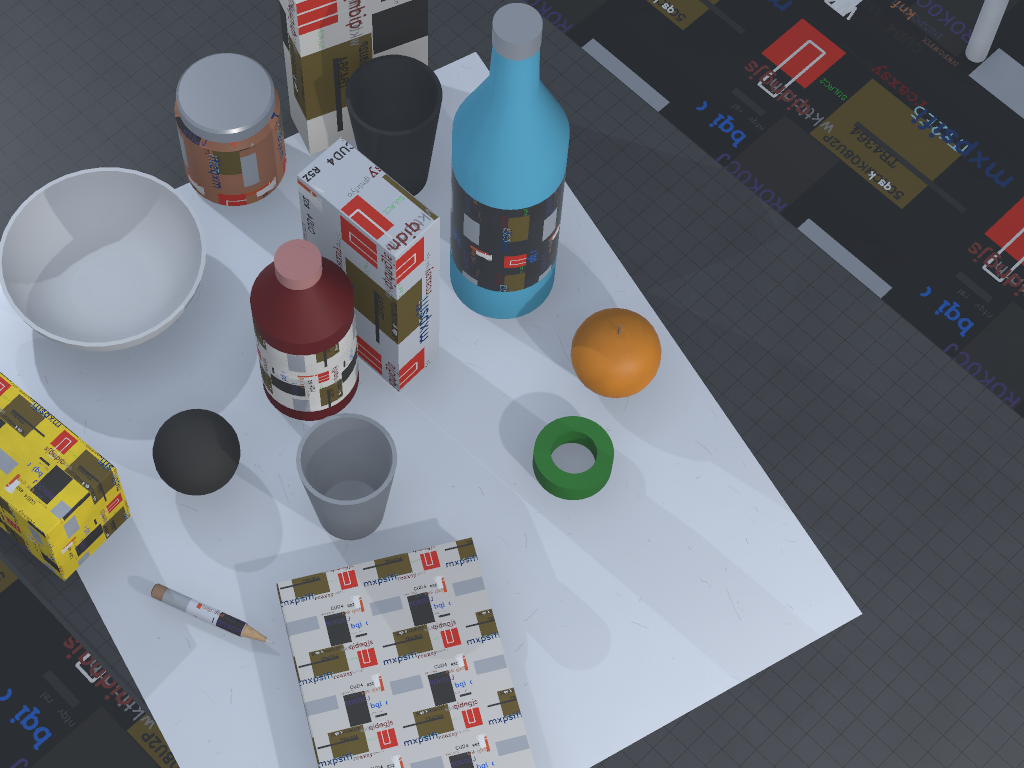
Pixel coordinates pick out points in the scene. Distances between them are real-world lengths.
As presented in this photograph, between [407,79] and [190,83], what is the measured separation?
15.3 centimetres

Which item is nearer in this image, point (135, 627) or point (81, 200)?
point (135, 627)

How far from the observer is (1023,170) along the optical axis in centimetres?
266.6

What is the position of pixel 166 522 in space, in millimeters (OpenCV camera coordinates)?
(-235, 94, 1431)

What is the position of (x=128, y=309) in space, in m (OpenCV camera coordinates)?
(-0.273, -0.053, 1.499)

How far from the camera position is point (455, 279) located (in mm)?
1502

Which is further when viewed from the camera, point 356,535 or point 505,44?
point 356,535

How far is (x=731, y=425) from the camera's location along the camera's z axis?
147.9 cm

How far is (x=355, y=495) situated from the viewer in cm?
144.1

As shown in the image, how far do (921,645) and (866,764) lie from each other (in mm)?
93

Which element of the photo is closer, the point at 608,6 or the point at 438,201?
the point at 438,201

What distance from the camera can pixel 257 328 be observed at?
1.382 m

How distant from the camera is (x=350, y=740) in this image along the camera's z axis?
1.349 m

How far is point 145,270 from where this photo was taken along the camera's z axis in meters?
1.514

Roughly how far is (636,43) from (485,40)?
3.748 ft

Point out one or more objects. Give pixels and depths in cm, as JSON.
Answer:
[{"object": "jar", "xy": [230, 129], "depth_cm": 145.9}, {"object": "pen", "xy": [206, 613], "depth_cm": 139.3}]

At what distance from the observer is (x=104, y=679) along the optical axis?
7.626 ft

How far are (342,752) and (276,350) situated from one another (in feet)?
0.866
